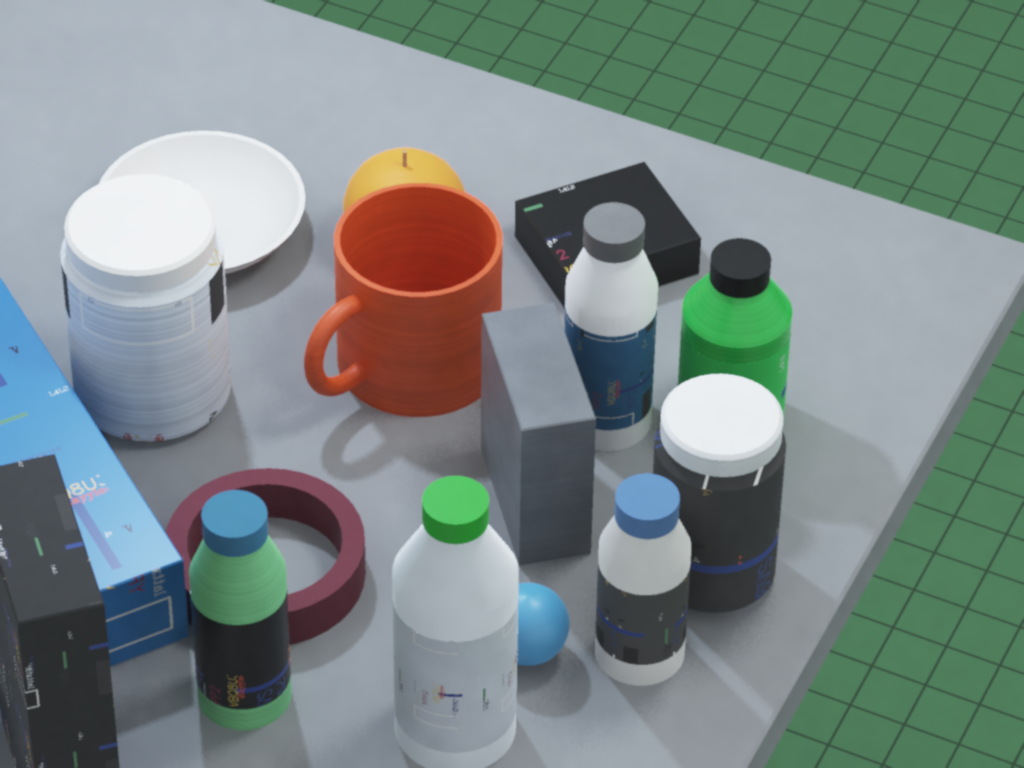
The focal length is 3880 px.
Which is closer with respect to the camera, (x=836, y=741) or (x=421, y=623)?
(x=421, y=623)

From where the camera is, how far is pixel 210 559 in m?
1.776

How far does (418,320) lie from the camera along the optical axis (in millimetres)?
1945

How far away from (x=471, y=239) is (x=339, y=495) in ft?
0.549

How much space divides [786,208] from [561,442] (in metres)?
0.302

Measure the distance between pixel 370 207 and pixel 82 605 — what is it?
0.388 m

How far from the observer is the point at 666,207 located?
2069 mm

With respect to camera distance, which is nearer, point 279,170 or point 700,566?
point 700,566

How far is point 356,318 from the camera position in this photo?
196.2cm

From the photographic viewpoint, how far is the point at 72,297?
75.76 inches

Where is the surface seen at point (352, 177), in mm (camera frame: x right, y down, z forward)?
(-84, -109, 2055)

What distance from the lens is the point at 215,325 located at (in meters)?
1.944

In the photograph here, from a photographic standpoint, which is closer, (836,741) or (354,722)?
(354,722)

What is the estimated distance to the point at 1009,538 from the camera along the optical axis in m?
2.905

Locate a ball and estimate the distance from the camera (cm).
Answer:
(540, 624), 184.6 cm

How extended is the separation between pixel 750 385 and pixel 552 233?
0.235m

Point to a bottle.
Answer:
(643, 584)

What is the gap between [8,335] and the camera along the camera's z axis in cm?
195.3

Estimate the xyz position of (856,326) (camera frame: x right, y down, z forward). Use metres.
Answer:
(0.181, -0.030, 2.045)
